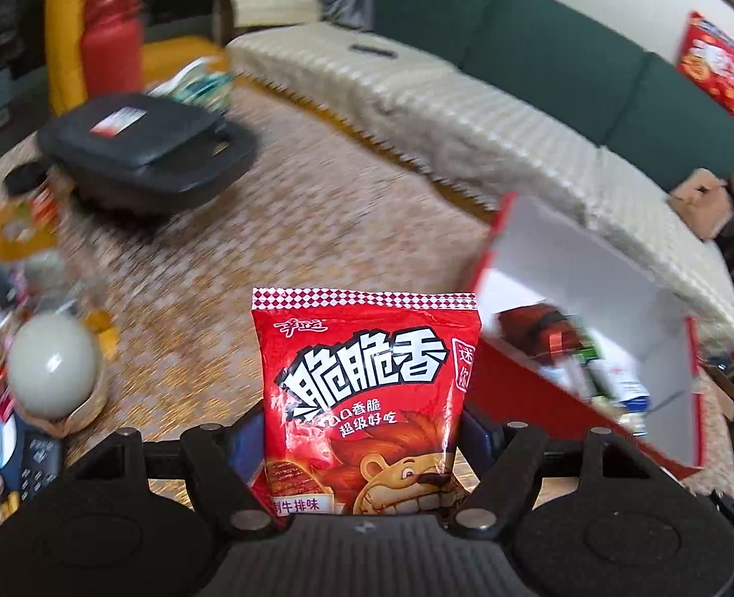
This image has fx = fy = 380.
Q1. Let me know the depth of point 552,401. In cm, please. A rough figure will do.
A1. ~25 centimeters

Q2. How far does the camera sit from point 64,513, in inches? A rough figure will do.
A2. ~2 inches

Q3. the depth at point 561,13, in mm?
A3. ~1014 millimeters

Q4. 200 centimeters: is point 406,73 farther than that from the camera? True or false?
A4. false

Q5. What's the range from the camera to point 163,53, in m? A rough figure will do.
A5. ~0.88 meters

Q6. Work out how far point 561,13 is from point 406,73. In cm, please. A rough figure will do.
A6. ~72 centimeters

